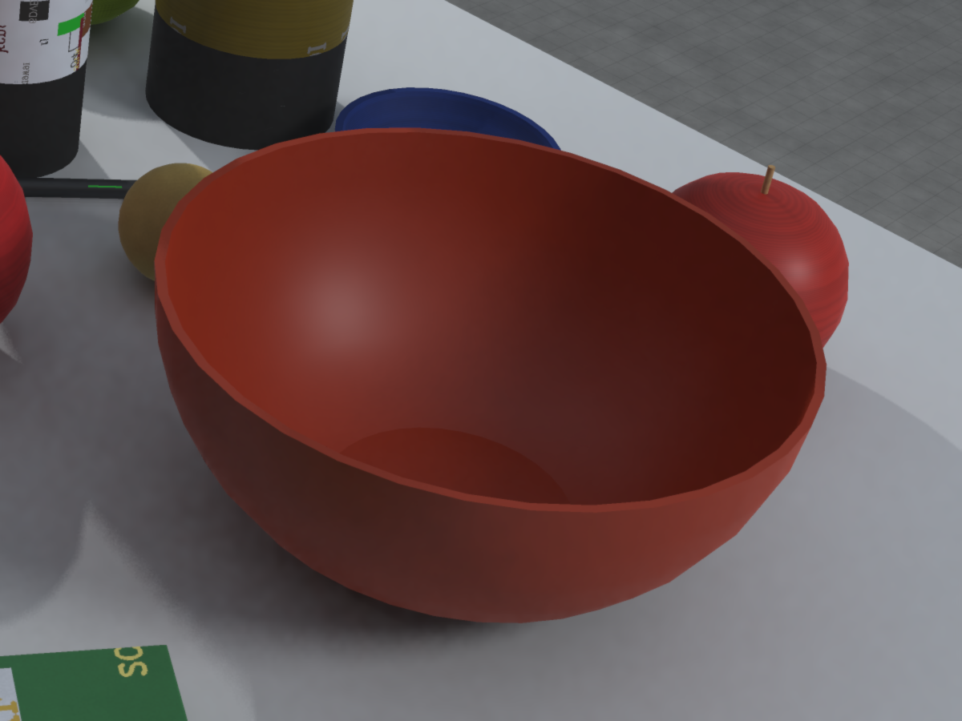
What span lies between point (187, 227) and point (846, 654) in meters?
0.24

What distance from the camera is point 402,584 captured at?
1.981ft

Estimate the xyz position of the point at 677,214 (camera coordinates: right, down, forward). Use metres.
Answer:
(0.064, -0.047, 0.723)

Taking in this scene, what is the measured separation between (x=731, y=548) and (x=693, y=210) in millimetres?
109

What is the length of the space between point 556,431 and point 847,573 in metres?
0.10

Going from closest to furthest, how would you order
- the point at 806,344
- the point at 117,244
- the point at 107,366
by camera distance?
the point at 806,344 → the point at 107,366 → the point at 117,244

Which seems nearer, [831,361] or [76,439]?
[76,439]

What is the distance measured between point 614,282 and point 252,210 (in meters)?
0.12

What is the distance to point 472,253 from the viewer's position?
74.7 cm

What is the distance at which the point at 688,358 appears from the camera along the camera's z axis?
72.2 cm

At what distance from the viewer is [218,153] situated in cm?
85.9

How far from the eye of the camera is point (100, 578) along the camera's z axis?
0.65 meters

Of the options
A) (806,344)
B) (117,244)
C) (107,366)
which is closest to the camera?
(806,344)

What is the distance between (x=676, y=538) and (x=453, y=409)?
0.15m

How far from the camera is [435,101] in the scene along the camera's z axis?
0.89 metres

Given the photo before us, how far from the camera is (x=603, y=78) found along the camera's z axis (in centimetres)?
246.3

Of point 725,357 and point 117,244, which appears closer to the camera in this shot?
point 725,357

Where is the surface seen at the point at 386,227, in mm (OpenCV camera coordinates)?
(-31, -44, 739)

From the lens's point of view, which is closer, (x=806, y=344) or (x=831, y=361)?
(x=806, y=344)

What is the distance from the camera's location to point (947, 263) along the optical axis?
2.933 feet

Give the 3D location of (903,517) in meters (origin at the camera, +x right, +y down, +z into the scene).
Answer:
(0.141, 0.053, 0.744)

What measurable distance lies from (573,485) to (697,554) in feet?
0.34

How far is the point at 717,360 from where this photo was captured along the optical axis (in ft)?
2.34
